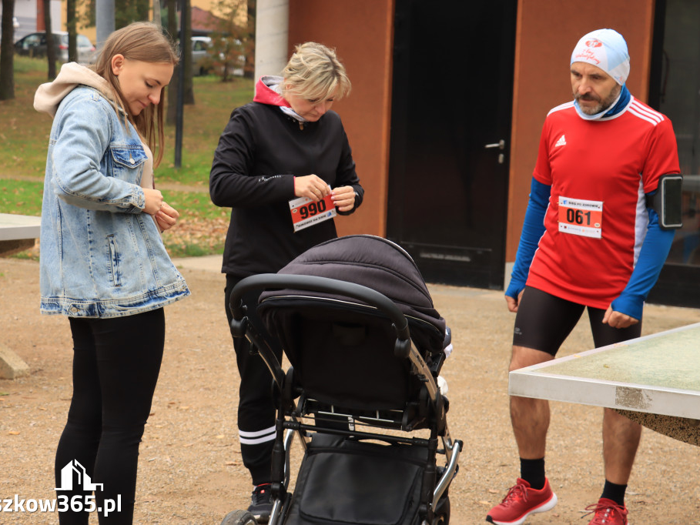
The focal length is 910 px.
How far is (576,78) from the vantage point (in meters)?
3.61

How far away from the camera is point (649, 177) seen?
11.7 ft

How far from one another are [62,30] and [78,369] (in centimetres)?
3068

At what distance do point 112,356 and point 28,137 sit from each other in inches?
919

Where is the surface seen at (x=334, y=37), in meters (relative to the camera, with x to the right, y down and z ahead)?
(-0.17, -2.43, 9.85)

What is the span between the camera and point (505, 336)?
738 cm

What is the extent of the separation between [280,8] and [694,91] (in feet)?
14.1

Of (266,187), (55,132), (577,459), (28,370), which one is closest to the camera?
(55,132)

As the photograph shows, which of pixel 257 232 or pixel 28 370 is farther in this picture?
pixel 28 370

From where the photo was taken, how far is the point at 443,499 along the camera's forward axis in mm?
3087

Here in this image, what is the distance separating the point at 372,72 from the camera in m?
9.65

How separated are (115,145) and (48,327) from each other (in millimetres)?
4654

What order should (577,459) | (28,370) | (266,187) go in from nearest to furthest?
(266,187), (577,459), (28,370)

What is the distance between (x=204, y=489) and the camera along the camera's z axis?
163 inches

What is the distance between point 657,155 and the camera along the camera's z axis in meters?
3.53

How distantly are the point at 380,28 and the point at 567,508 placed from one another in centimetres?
657

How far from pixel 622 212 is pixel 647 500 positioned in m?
1.44

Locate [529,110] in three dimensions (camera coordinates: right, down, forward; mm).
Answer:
(1759, -1491, 8968)

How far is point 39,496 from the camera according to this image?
3952 mm

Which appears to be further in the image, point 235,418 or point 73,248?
point 235,418

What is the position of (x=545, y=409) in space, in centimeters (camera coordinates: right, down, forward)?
(82, 62, 382)

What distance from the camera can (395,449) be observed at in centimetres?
307

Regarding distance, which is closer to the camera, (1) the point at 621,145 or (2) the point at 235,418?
(1) the point at 621,145
